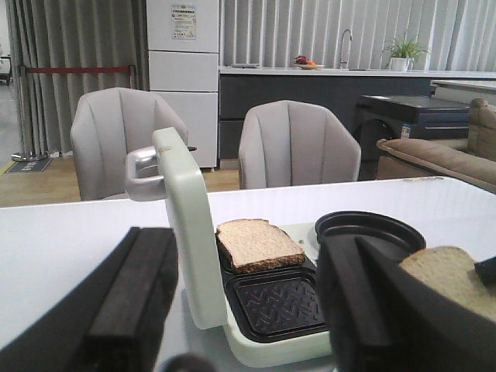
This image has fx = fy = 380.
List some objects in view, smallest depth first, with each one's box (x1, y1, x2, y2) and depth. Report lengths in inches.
beige upholstered chair: [239, 101, 360, 189], 58.4 in
beige upholstered chair: [71, 88, 188, 200], 64.4 in
brown cushion: [377, 139, 496, 193], 67.2 in

